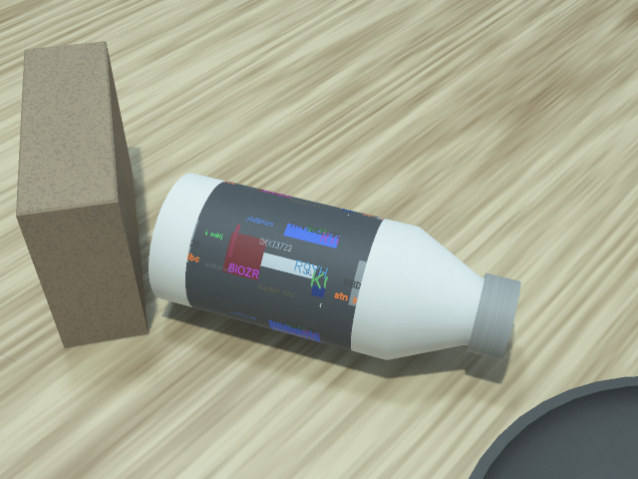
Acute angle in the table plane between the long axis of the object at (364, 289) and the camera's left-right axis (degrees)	18
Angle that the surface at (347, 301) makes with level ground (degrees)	57
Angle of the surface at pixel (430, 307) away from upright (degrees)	38
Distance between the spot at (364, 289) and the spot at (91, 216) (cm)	10
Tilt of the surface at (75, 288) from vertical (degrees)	0
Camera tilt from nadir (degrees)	43
